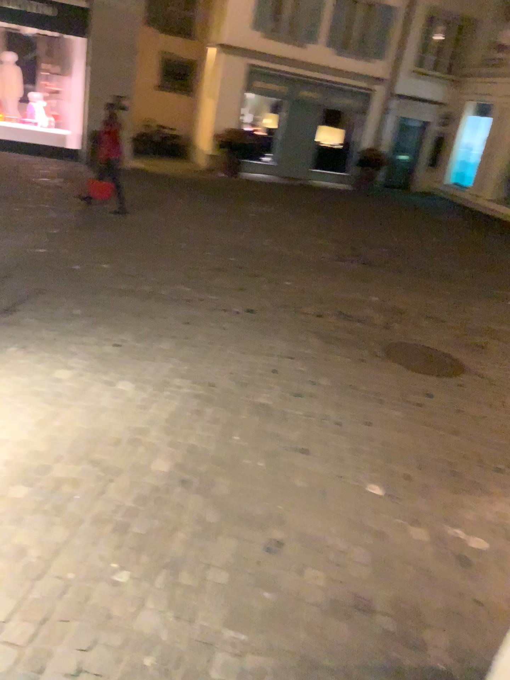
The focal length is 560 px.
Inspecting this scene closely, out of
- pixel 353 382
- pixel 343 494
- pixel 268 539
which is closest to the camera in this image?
pixel 268 539

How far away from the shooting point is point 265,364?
4.43m

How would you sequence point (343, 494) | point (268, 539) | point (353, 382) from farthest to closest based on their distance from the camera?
point (353, 382)
point (343, 494)
point (268, 539)

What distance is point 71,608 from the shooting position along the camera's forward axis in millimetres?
2023

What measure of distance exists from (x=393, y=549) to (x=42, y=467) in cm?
172

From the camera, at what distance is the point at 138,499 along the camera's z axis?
2.66 m

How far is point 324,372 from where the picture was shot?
448cm

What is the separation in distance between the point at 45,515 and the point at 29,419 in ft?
2.64

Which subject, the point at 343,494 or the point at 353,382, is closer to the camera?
the point at 343,494

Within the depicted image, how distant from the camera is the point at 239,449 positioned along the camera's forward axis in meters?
3.24

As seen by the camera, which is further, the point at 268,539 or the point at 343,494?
the point at 343,494

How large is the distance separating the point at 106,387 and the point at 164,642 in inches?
74.7

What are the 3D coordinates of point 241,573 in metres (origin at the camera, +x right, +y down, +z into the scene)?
(-0.05, 1.00, 2.34)

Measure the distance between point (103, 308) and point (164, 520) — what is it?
270 cm

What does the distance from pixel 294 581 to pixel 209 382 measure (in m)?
1.82

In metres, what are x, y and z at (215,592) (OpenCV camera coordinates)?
(-0.15, 1.02, 2.22)

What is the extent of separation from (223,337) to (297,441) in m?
1.57

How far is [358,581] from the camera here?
2.41m

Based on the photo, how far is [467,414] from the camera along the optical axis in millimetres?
4230

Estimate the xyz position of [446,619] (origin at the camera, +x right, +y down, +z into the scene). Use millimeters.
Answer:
(775, 1154, 2275)

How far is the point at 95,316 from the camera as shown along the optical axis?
15.3ft

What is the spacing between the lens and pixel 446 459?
3.53 m

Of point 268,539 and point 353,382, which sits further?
point 353,382
